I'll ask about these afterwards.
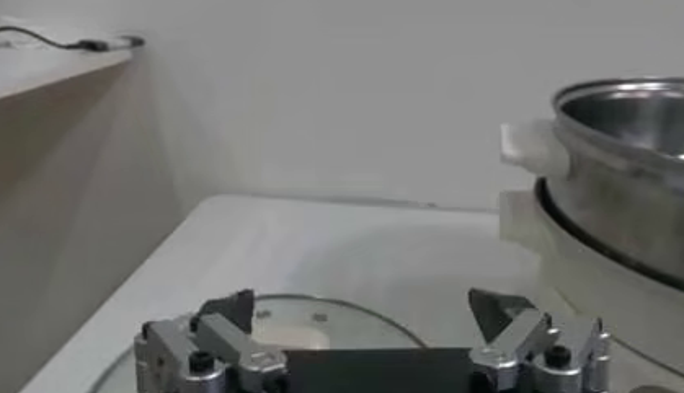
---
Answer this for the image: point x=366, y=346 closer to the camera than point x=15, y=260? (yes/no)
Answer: yes
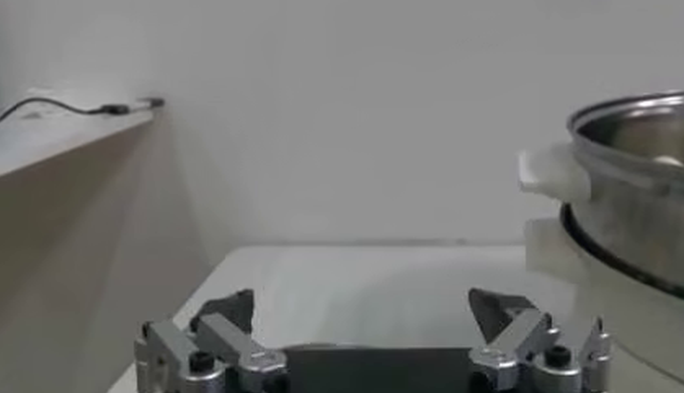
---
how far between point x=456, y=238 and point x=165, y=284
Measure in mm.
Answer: 465 mm
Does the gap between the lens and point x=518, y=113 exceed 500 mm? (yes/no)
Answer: yes
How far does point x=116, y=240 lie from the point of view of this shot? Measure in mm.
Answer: 857 mm
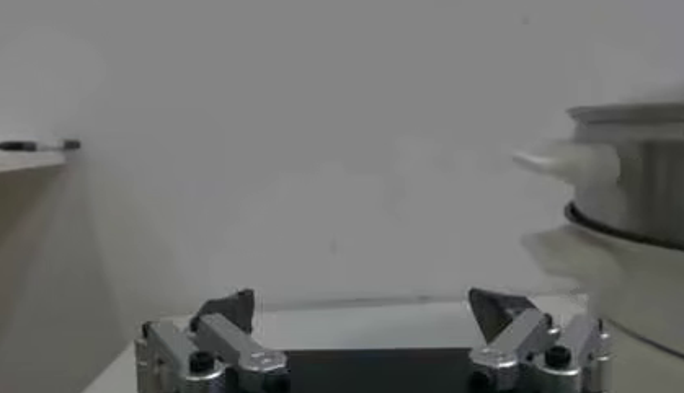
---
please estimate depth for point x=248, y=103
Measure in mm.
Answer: 641 mm
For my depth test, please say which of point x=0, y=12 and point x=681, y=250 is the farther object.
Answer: point x=0, y=12
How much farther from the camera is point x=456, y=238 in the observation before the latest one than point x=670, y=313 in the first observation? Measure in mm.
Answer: 433 mm
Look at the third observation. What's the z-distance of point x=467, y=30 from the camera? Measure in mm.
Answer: 613 mm
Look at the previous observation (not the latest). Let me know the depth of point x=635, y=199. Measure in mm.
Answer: 301 mm
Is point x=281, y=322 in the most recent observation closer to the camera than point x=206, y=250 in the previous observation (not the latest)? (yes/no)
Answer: yes
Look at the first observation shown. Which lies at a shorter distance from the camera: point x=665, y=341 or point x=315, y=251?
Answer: point x=665, y=341
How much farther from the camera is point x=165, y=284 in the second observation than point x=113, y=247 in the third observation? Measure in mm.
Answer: 190 mm
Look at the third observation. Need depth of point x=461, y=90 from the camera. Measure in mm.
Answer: 624 mm
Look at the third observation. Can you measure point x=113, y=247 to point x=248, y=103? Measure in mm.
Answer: 252 mm
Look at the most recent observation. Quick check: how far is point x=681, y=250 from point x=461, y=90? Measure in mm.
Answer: 397 mm
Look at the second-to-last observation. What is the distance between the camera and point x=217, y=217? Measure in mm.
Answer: 805 mm
